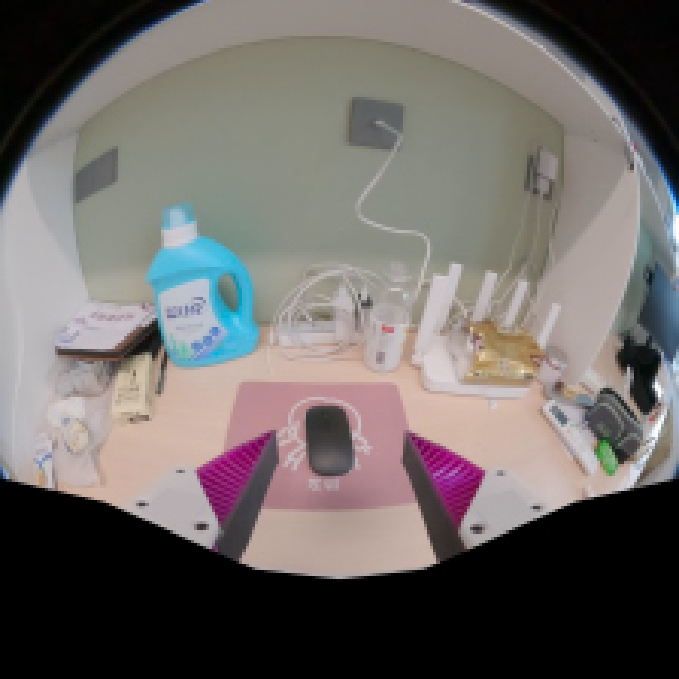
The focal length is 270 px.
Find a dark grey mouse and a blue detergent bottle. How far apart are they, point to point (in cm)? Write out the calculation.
Dark grey mouse: pixel (331, 444), depth ≈ 31.7 cm
Blue detergent bottle: pixel (192, 292), depth ≈ 35.4 cm
Gap across the image ≈ 29.5 cm
Depth gap = 35.4 - 31.7 = 3.7 cm
Distance = √(gap across the image² + depth gap²) = √(29.5² + 3.7²) = 29.7 cm
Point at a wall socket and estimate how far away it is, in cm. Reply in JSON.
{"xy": [377, 125], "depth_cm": 31.5}
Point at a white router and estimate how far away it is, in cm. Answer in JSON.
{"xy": [441, 377], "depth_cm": 40.9}
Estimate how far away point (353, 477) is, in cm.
30.1
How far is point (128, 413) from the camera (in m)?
0.299
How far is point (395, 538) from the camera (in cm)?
23.4
